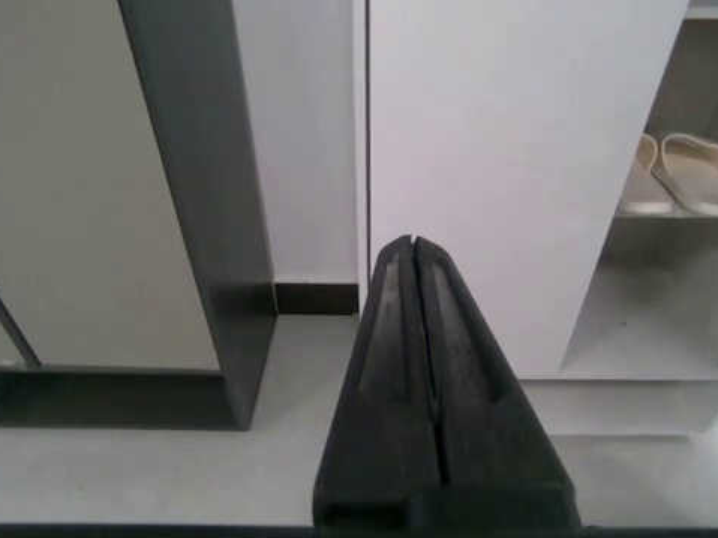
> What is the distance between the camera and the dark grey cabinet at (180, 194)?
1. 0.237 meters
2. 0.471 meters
2.
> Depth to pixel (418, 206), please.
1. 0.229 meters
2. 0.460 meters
2.
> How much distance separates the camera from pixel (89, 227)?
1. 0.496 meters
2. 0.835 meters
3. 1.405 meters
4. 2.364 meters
1.
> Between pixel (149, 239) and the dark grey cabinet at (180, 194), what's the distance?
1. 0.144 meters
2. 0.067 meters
2.
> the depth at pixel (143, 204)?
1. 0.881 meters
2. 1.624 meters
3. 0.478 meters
3.
